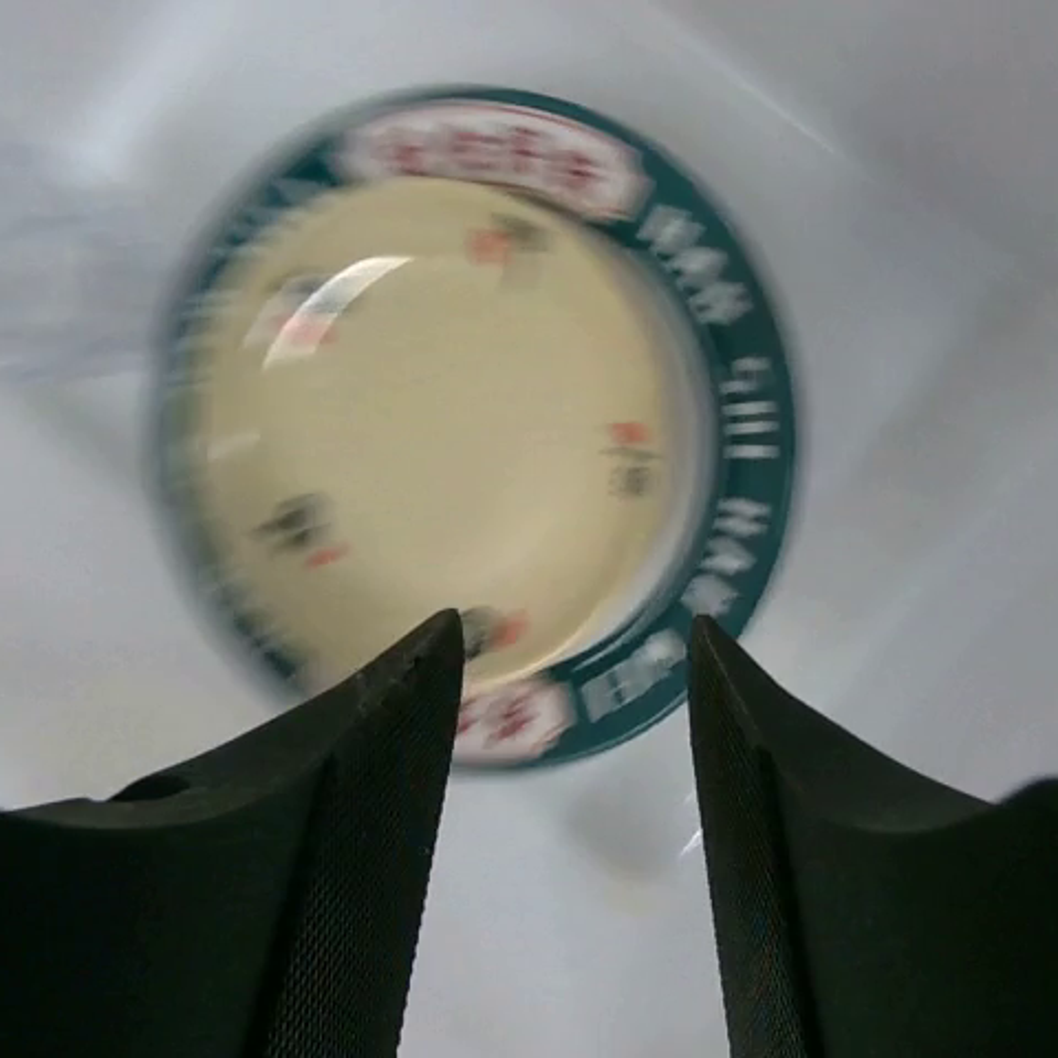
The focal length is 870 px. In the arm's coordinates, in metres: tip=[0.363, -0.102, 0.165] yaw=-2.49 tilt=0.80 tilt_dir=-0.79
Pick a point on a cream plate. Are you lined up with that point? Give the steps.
Cream plate: pixel (433, 380)
Where the gripper would land if lowered vertically: (636, 557)
Gap right in the image ≈ -0.063 m
Gap up in the image ≈ 0.053 m
Image right, in the arm's axes = (cos(yaw), sin(yaw)) = (cos(-2.49), sin(-2.49)) = (-0.795, -0.606)
Image up, in the arm's axes = (-sin(yaw), cos(yaw)) = (0.606, -0.795)
Move = gap right × image right + gap up × image up = -0.063 × (-0.795, -0.606) + 0.053 × (0.606, -0.795) = (0.082, -0.004) m
New position = tip + move = (0.363, -0.102) + (0.082, -0.004) = (0.445, -0.106) m
Distance to move = √(0.082² + (-0.004)²) = 0.082 m
Lined up (within 0.02 m)? 0.082 ≥ 0.02, so no
